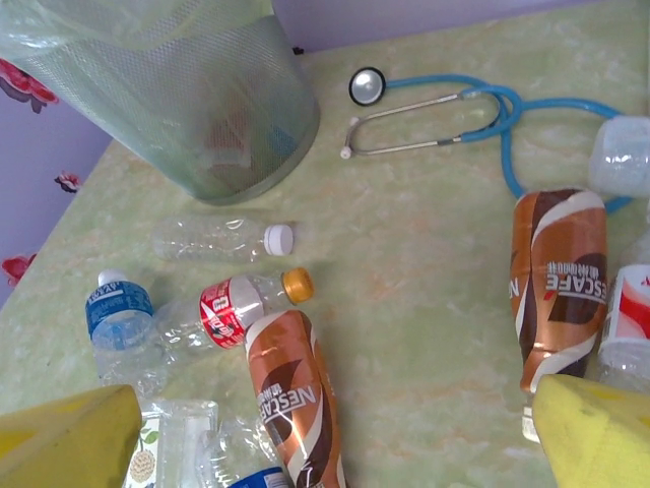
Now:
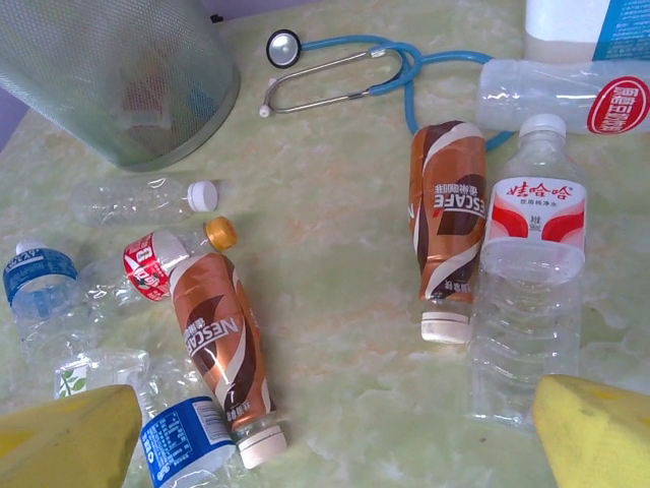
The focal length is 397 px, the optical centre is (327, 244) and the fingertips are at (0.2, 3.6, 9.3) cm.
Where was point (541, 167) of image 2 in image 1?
out of view
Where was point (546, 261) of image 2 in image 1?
out of view
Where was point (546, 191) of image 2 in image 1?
out of view
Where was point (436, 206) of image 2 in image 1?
[548, 288]
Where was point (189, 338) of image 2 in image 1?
[264, 403]
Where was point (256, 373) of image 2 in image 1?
[331, 450]
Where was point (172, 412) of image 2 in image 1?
[243, 484]
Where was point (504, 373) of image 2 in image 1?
out of view
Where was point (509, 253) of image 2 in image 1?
[645, 359]
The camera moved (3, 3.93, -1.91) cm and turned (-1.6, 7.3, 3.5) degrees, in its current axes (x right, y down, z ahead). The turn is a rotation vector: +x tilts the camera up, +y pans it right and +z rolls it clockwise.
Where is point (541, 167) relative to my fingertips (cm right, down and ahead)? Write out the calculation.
Match in image 1: out of view, so can't triangulate
Depth ~ 27.1 cm
Right of the camera ~ 14.8 cm
Down from the camera ~ -5.3 cm
From the fingertips = (right, down, depth) - fingertips = (14.8, -5.3, 27.1) - (0.2, 3.6, 9.3) = (14.6, -8.9, 17.8) cm
Between the fingers? no
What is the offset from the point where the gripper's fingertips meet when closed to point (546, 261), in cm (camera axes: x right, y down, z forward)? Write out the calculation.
Match in image 1: out of view, so can't triangulate
Depth ~ 24.1 cm
Right of the camera = (x - centre x) * depth / focal length = (546 - 327) * 24.1 / 397 = 13.3 cm
Down from the camera = (y - centre y) * depth / focal length = (261 - 244) * 24.1 / 397 = 1.0 cm
From the fingertips = (right, down, depth) - fingertips = (13.3, 1.0, 24.1) - (0.2, 3.6, 9.3) = (13.1, -2.6, 14.8) cm
Between the fingers? no
